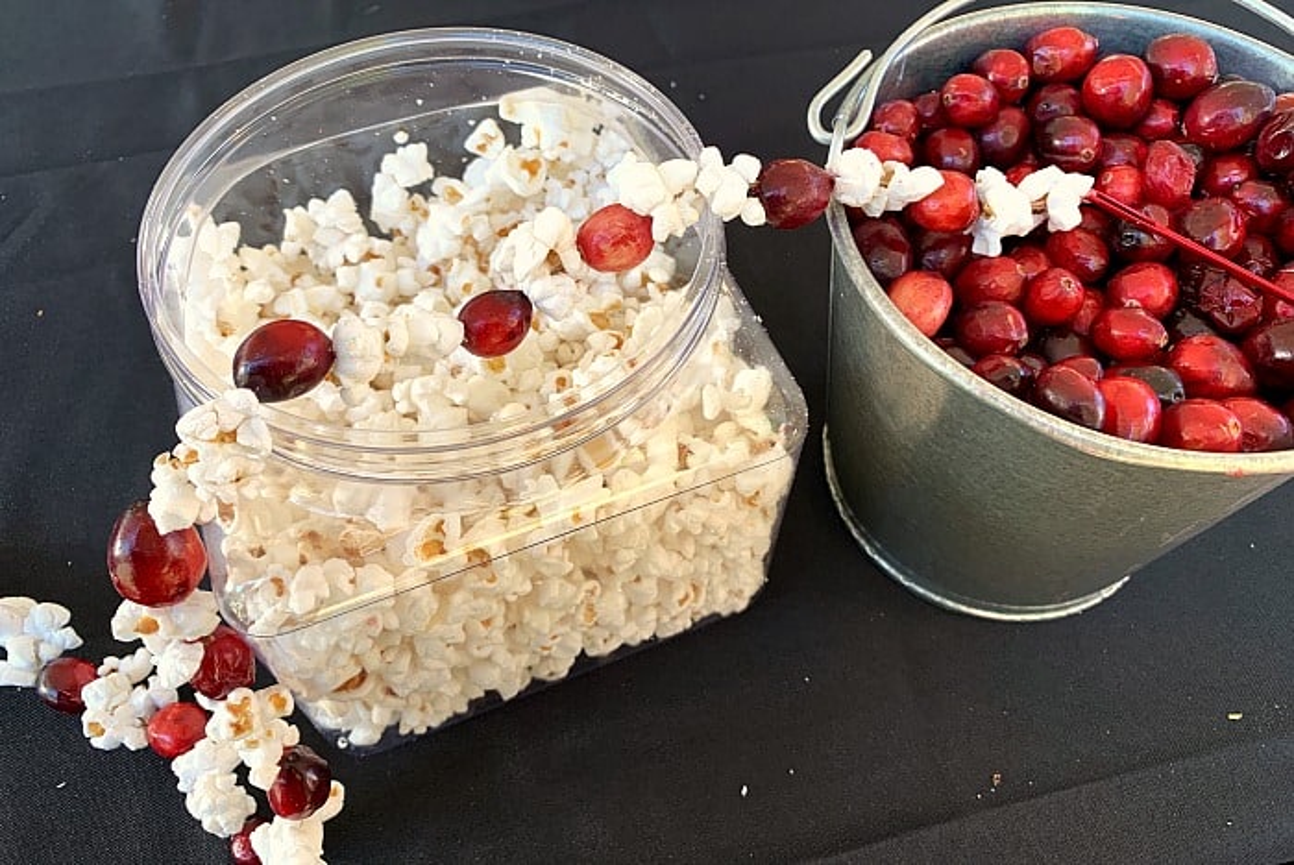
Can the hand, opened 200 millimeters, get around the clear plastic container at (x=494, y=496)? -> yes
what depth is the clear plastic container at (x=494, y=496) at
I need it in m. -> I'd estimate 0.378 meters.
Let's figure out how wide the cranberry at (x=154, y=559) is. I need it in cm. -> The cranberry at (x=154, y=559): about 1.8 centimeters.
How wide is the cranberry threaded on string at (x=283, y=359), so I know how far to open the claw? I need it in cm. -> Roughly 1.5 centimeters.
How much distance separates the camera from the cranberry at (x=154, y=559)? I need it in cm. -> 34.7 centimeters.
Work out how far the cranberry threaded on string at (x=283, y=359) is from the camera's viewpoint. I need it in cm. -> 34.4 centimeters.
